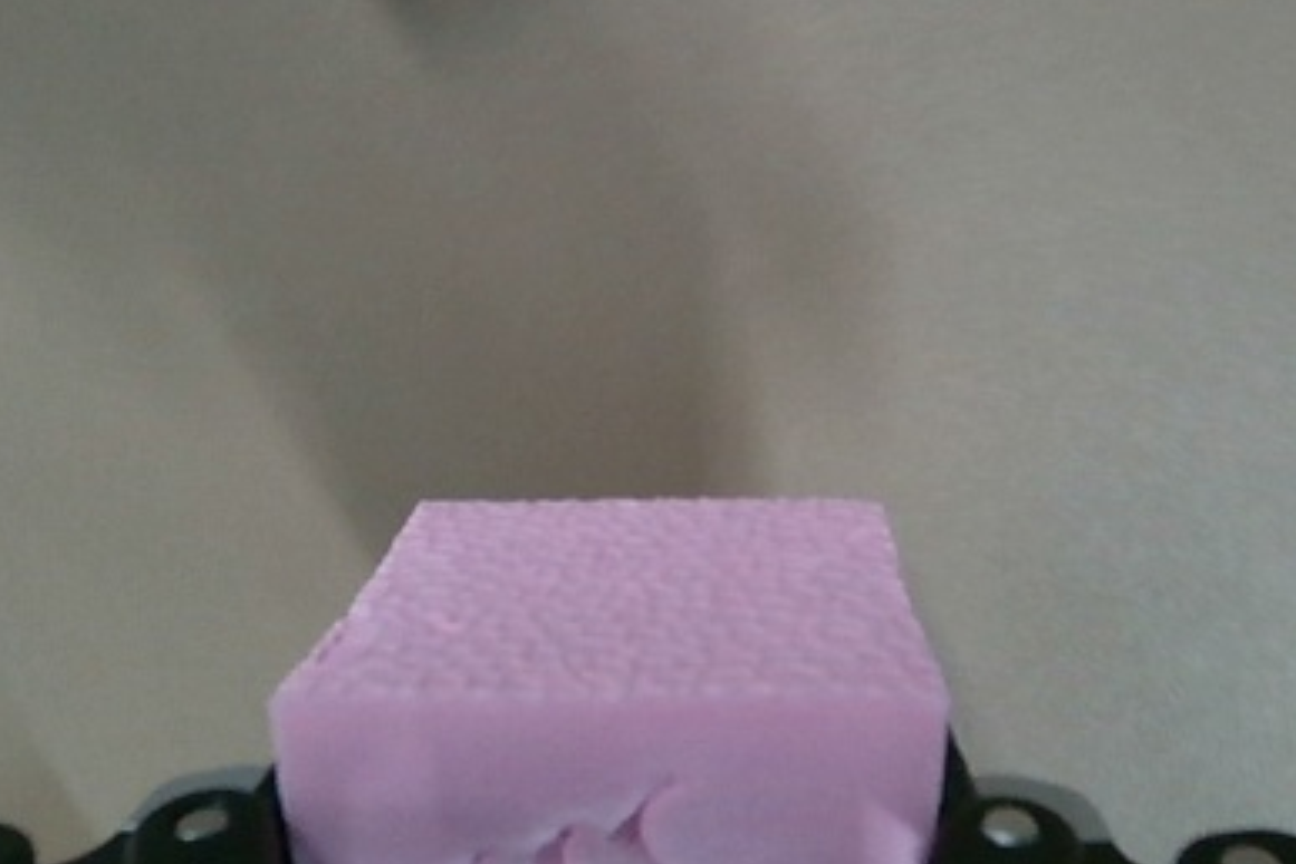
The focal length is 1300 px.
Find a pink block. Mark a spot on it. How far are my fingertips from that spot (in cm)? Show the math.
Where the fingertips would meet: pixel (639, 752), depth ~ 16.4 cm
Pink block: pixel (611, 751), depth ~ 11.0 cm
Forward = object depth - fingertip depth = 11.0 - 16.4 = -5.4 cm
Right of the fingertips ~ 0.1 cm
Down from the fingertips ~ -2.1 cm
Total distance = sqrt(forward**2 + right**2 + down**2) = sqrt((-5.4)**2 + 0.1**2 + (-2.1)**2) = 5.8 cm
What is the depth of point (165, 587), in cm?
23.7
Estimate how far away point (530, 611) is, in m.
0.127
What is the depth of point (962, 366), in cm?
21.9
